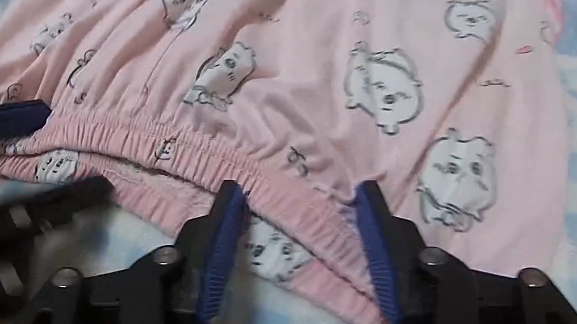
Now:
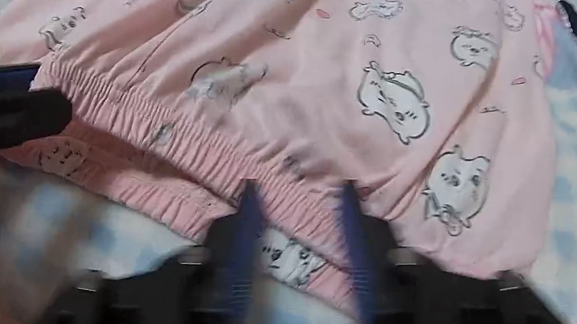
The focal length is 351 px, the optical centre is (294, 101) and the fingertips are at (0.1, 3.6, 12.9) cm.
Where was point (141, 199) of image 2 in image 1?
[133, 200]
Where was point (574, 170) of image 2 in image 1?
out of view
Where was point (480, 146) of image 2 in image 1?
[480, 125]
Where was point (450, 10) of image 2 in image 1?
out of view
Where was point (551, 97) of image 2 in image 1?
[561, 65]
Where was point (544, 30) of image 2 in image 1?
out of view
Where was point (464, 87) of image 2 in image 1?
[460, 61]
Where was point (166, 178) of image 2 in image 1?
[153, 175]
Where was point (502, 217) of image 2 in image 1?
[511, 203]
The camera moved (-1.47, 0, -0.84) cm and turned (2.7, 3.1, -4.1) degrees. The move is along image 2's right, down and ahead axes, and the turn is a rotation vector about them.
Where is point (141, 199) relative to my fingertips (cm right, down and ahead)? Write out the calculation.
In image 1: (133, 200)
Lens distortion: too large to triangulate
Estimated depth ~ 12.8 cm
Right of the camera ~ -6.2 cm
Down from the camera ~ 3.9 cm
Offset = (right, down, depth) - fingertips = (-6.2, 3.9, 12.8) - (0.1, 3.6, 12.9) = (-6.3, 0.3, -0.1) cm
Is that point where the fingertips would close? no
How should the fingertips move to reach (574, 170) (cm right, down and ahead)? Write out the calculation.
In image 1: out of view, so can't triangulate
Estimated depth ~ 13.8 cm
Right of the camera ~ 14.8 cm
Down from the camera ~ 3.6 cm
Offset = (right, down, depth) - fingertips = (14.8, 3.6, 13.8) - (0.1, 3.6, 12.9) = (14.7, 0.0, 0.9) cm
Is that point where the fingertips would close? no
